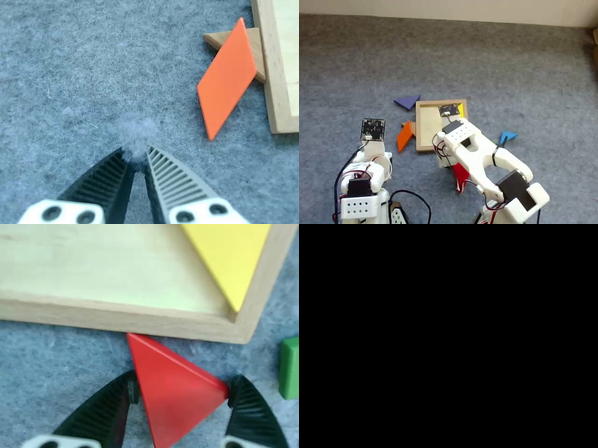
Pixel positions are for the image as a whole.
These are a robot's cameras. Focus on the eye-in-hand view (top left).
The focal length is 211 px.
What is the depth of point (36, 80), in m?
0.14
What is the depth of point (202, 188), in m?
0.08
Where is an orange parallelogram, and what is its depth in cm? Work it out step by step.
Position in the image: (227, 80)
Opposite edges: (208, 67), (245, 90)
Apparent span = √((245 - 208)² + (90 - 67)²) = 44 px
Actual span ≈ 2.3 cm
Depth = focal length × actual span / apparent span = 211 × 2.3 / 44 = 11.0 cm
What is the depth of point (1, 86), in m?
0.14
